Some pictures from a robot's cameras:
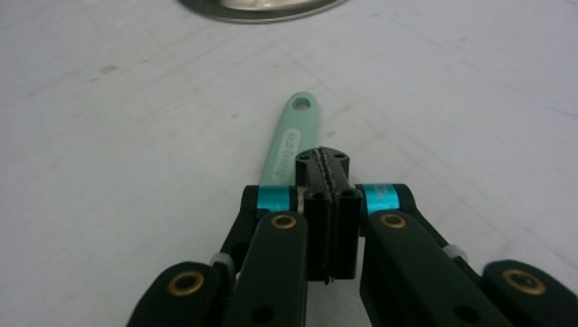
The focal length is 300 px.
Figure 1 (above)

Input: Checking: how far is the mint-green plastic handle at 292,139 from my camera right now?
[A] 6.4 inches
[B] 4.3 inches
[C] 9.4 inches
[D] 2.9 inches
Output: [B]
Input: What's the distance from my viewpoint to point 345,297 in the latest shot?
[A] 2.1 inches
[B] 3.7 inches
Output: [B]
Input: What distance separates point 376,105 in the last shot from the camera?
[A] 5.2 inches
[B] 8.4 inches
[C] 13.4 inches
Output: [A]
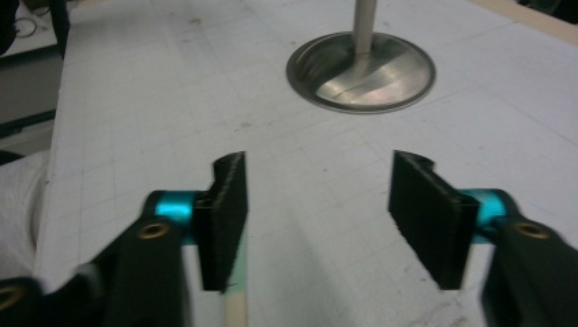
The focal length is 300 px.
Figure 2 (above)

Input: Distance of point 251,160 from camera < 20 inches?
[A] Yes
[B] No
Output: [A]
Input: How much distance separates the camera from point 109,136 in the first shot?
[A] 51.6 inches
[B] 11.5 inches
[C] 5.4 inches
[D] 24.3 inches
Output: [C]
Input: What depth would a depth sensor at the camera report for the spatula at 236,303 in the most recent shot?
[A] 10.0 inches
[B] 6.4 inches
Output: [B]
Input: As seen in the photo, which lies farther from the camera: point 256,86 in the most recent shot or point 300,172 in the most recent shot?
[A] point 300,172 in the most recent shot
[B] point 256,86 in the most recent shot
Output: [B]
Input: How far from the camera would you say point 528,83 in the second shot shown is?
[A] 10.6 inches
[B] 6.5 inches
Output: [A]
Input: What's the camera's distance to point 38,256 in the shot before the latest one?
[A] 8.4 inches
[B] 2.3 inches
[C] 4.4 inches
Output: [C]
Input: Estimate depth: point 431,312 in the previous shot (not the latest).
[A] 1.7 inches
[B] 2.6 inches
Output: [A]
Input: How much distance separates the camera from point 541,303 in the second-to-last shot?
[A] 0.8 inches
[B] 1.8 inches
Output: [B]
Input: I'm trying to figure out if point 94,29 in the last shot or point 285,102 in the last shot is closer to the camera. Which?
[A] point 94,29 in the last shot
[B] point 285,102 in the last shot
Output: [B]
